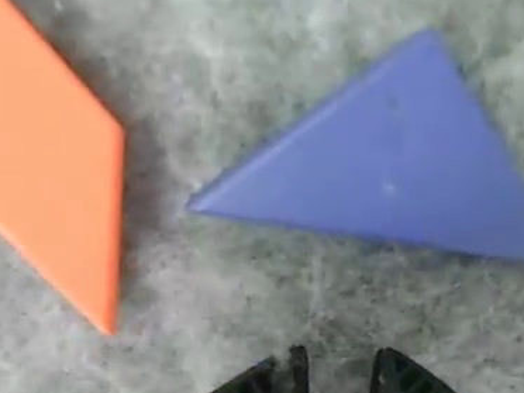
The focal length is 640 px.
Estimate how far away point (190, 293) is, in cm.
11.8
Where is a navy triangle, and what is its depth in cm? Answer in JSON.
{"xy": [400, 164], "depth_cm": 10.1}
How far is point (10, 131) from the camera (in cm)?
9.8
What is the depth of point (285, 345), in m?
0.122
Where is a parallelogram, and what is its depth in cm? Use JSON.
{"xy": [14, 141], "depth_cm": 9.8}
